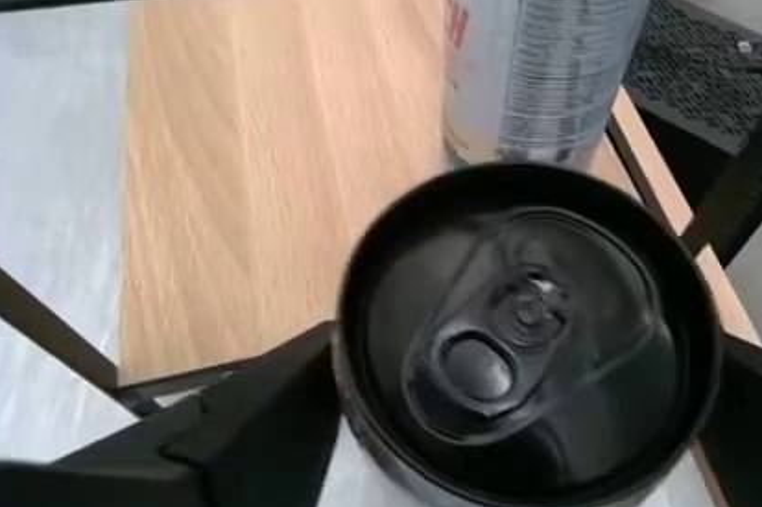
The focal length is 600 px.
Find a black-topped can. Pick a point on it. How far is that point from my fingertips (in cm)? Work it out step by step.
Where the fingertips would meet: pixel (517, 348), depth: about 10.9 cm
Black-topped can: pixel (528, 340), depth: about 8.8 cm
Forward = object depth - fingertip depth = 8.8 - 10.9 = -2.1 cm
Right of the fingertips: about 0.0 cm
Down from the fingertips: about -0.5 cm
Straight-line distance = sqrt(forward^2 + right^2 + down^2) = sqrt((-2.1)^2 + 0.0^2 + (-0.5)^2) = 2.2 cm
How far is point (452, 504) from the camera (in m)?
0.08
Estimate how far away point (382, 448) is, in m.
0.08
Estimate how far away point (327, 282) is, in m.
0.21
